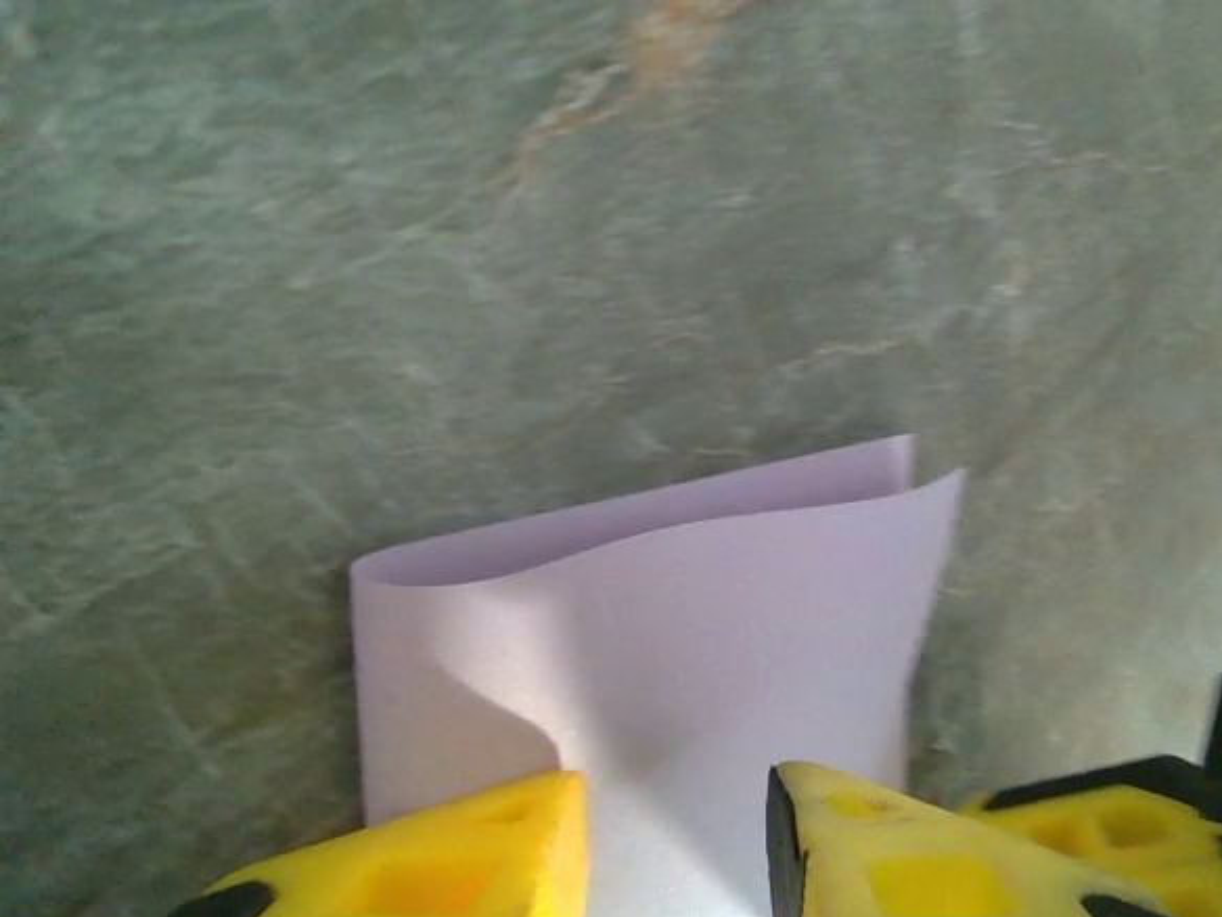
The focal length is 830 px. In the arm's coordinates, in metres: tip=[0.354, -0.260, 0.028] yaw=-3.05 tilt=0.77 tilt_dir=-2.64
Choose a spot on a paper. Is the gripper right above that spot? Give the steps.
Paper: pixel (676, 639)
Going straight down, the gripper lands at: (609, 773)
Gap right in the image ~ 0.011 m
Gap up in the image ~ 0.015 m
Image right, in the arm's axes = (cos(yaw), sin(yaw)) = (cos(-3.05), sin(-3.05)) = (-0.996, -0.091)
Image up, in the arm's axes = (-sin(yaw), cos(yaw)) = (0.091, -0.996)
Move = gap right * image right + gap up * image up = 0.011 * (-0.996, -0.091) + 0.015 * (0.091, -0.996) = (-0.010, -0.016) m
New position = tip + move = (0.354, -0.260) + (-0.010, -0.016) = (0.344, -0.276) m
Length of the move = sqrt((-0.010)**2 + (-0.016)**2) = 0.019 m
Lined up (within 0.02 m)? 0.019 < 0.02, so yes
